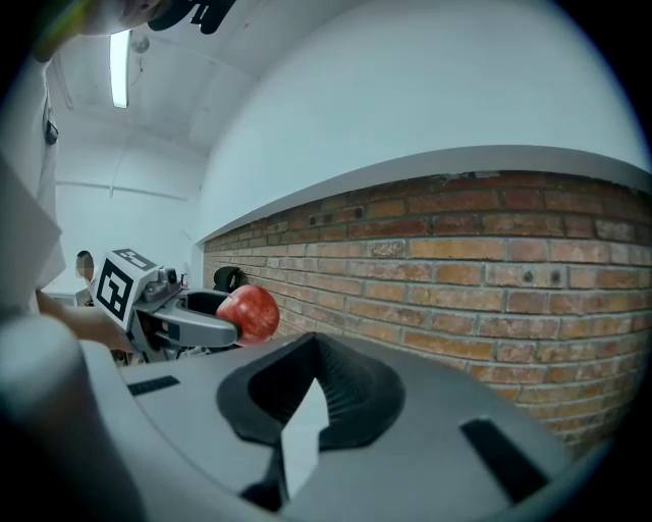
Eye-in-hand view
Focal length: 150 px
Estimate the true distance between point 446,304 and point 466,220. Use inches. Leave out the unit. 7.9
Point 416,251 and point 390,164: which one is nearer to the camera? point 390,164
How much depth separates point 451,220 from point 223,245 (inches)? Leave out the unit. 37.7
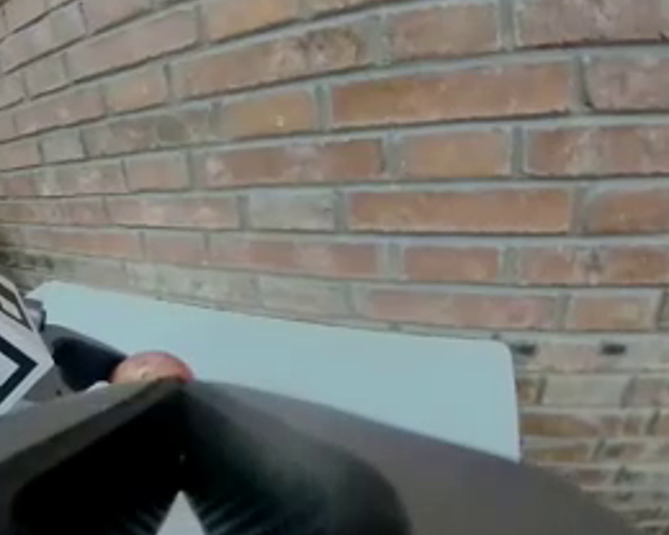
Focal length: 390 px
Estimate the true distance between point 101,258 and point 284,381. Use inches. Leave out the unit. 15.0
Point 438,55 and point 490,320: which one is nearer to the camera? point 438,55
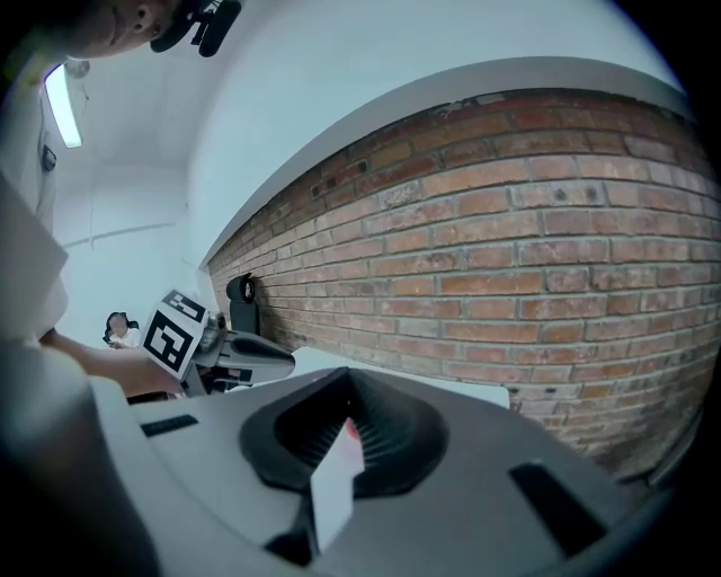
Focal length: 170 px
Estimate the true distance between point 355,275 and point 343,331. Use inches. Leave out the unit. 8.7
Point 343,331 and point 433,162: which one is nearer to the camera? point 433,162
